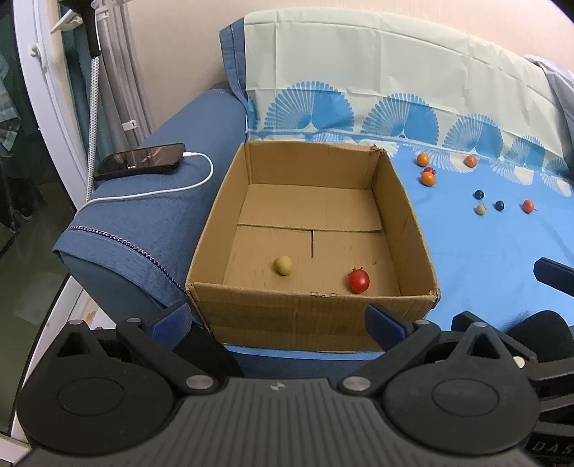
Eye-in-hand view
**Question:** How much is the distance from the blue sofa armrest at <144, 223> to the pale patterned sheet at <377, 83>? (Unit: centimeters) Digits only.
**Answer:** 72.5

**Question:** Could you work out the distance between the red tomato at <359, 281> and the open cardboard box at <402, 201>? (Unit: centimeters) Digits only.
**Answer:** 14.4

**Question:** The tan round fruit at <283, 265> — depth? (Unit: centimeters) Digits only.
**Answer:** 39.1

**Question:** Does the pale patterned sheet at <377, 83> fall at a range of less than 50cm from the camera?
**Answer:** Nope.

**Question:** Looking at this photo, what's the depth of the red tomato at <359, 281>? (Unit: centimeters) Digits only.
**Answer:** 36.0

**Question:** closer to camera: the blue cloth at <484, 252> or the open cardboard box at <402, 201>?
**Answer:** open cardboard box

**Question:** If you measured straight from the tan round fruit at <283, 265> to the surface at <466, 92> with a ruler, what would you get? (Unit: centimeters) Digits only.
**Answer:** 82.5

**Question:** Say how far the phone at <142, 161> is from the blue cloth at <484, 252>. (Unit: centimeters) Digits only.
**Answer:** 67.7

